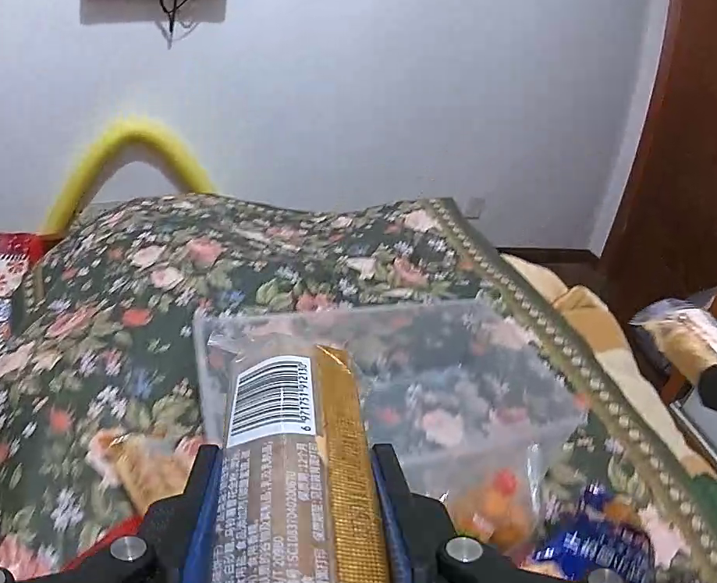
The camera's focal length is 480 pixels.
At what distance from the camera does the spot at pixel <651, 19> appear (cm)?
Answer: ~168.6 centimetres
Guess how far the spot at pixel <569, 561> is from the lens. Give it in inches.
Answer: ~9.2 inches
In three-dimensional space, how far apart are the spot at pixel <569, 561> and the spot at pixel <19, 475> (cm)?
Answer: ~36.2 centimetres
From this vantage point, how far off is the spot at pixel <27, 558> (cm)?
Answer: ~20.7 centimetres
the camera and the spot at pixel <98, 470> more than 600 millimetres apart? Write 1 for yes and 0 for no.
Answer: 0
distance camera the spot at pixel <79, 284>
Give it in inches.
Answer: ~18.8 inches
